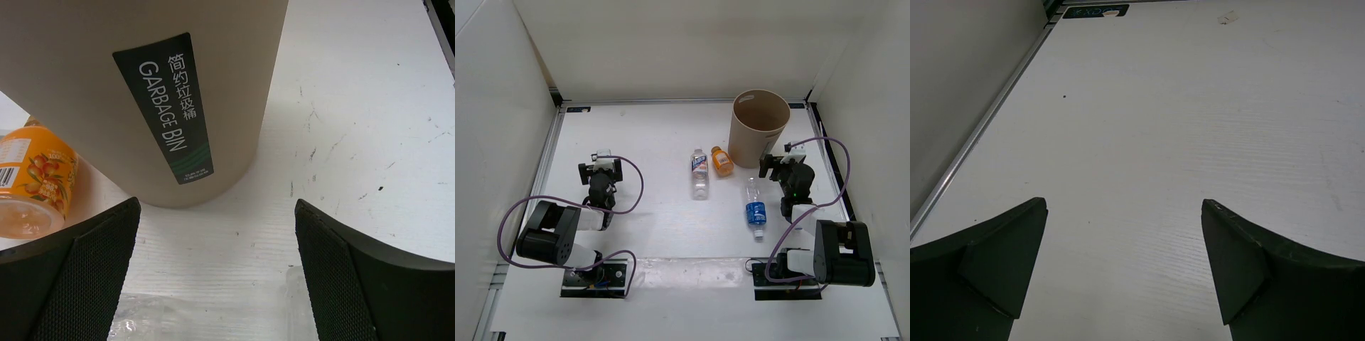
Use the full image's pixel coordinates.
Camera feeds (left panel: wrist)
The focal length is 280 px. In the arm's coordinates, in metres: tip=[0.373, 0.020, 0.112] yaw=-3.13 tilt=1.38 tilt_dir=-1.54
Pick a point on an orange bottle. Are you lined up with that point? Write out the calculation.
Orange bottle: pixel (32, 185)
Where the gripper would land if lowered vertically: (226, 249)
Offset right in the image: about -0.140 m
Offset up in the image: about 0.031 m
Image right, in the arm's axes = (cos(yaw), sin(yaw)) = (cos(-3.13), sin(-3.13)) = (-1.000, -0.012)
Image up, in the arm's axes = (-sin(yaw), cos(yaw)) = (0.012, -1.000)
Move = offset right * image right + offset up * image up = -0.140 * (-1.000, -0.012) + 0.031 * (0.012, -1.000) = (0.140, -0.029) m
New position = tip + move = (0.373, 0.020) + (0.140, -0.029) = (0.513, -0.009) m
Length of the move = sqrt(0.140^2 + (-0.029)^2) = 0.143 m
Lined up (within 0.02 m)? 0.143 >= 0.02, so no
